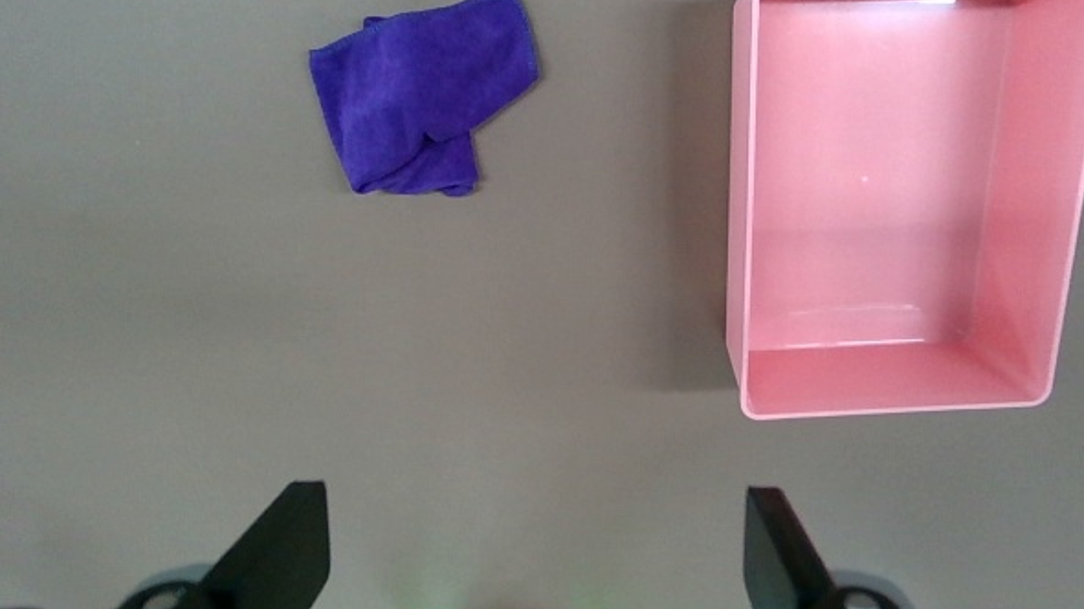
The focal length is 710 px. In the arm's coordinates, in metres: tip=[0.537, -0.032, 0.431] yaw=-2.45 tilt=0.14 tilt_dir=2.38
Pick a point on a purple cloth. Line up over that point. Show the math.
Purple cloth: at (409, 83)
Where the gripper would land: (562, 181)
Offset right in the image ~ -0.110 m
Offset up in the image ~ 0.082 m
Image right, in the arm's axes = (cos(yaw), sin(yaw)) = (cos(-2.45), sin(-2.45)) = (-0.770, -0.638)
Image up, in the arm's axes = (-sin(yaw), cos(yaw)) = (0.638, -0.770)
Move = offset right * image right + offset up * image up = -0.110 * (-0.770, -0.638) + 0.082 * (0.638, -0.770) = (0.137, 0.007) m
Goal = tip + move = (0.537, -0.032) + (0.137, 0.007) = (0.674, -0.025) m
Distance to move = sqrt(0.137**2 + 0.007**2) = 0.137 m
Lined up before the move (within 0.02 m)? 0.137 >= 0.02, so no
